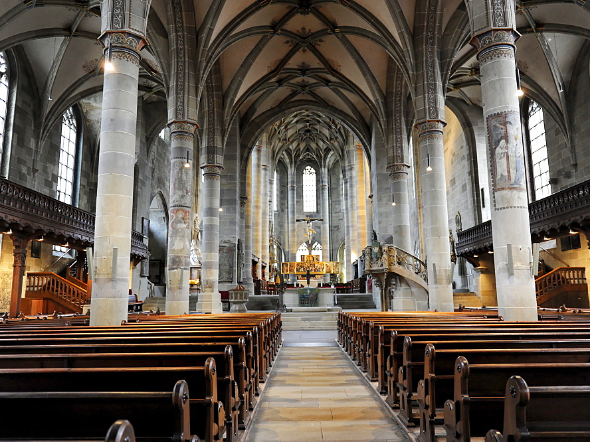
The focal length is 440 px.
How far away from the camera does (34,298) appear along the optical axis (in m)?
16.7

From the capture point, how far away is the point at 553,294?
16.6m

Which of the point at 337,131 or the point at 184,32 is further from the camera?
the point at 337,131

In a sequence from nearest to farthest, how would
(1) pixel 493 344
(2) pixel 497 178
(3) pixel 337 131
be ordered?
(1) pixel 493 344
(2) pixel 497 178
(3) pixel 337 131

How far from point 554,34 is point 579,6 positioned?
2749mm

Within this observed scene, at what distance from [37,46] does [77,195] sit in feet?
23.3

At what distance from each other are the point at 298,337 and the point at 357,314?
351 cm

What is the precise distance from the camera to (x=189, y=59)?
1550cm

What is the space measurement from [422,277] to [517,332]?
1299 cm

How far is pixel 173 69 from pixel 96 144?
1073 centimetres

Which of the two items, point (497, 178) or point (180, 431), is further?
point (497, 178)

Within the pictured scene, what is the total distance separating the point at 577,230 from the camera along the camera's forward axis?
14.9 meters

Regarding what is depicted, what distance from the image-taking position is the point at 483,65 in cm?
934

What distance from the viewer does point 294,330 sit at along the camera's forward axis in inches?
610

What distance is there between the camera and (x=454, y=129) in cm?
2561

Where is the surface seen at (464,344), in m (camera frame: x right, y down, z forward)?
(1.57, 1.15, 4.04)

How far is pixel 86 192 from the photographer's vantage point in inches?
907

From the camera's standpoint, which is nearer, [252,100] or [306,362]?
[306,362]

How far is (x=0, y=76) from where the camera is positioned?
17611mm

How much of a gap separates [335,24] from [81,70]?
11.4 m

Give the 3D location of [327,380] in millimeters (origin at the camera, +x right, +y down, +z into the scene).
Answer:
(518, 2558, 7014)

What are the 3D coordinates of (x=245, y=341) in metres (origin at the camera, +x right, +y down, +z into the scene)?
(-0.54, 1.32, 4.82)

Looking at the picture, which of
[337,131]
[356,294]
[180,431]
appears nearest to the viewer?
[180,431]
